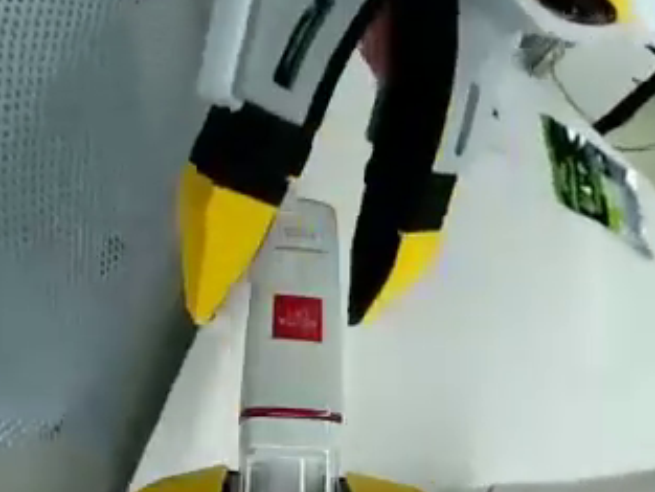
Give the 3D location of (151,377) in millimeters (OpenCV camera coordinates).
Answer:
(-80, 60, 186)

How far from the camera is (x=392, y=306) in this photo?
0.242 m

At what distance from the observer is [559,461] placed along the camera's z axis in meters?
0.243

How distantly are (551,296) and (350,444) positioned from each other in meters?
0.191

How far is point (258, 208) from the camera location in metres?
0.116

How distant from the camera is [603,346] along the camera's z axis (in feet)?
0.986

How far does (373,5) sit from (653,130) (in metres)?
2.893

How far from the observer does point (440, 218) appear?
0.157 m

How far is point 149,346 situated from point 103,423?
0.141 feet

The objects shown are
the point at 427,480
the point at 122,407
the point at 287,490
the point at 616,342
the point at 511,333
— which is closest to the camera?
the point at 287,490

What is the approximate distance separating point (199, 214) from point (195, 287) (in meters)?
0.023

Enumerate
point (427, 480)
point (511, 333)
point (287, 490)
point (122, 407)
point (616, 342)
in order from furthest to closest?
point (616, 342), point (511, 333), point (427, 480), point (122, 407), point (287, 490)

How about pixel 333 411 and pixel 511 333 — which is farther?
pixel 511 333

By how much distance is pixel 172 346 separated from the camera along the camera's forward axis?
0.196 m

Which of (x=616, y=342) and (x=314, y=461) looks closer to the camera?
(x=314, y=461)

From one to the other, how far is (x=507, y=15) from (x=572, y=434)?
0.893 feet

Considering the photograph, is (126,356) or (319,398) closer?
(319,398)

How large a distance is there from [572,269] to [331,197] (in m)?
0.208

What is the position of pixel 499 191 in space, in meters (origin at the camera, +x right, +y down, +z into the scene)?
(0.131, -0.042, 0.319)

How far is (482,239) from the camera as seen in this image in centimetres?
29.0

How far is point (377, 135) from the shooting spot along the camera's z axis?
0.148m

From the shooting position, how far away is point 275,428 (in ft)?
0.355

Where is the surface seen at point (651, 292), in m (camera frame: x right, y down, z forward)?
(0.335, 0.041, 0.364)
